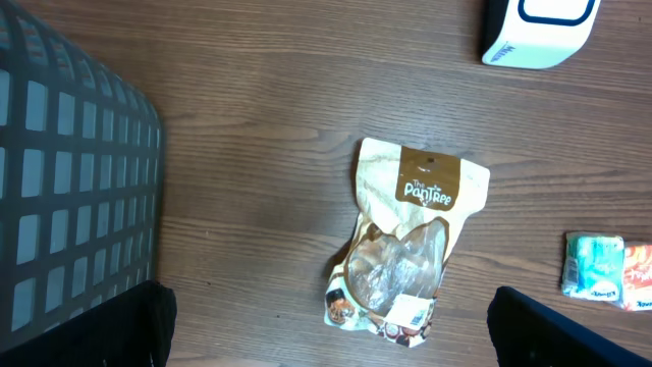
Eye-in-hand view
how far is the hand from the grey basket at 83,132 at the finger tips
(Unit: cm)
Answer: 22.1 centimeters
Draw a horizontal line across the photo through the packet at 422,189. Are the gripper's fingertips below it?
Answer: Yep
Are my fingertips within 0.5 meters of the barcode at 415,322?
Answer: Yep
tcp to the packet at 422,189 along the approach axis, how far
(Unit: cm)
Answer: 24.4 centimeters
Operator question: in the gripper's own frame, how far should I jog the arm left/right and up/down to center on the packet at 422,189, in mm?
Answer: Right 100 millimeters / down 88 millimeters
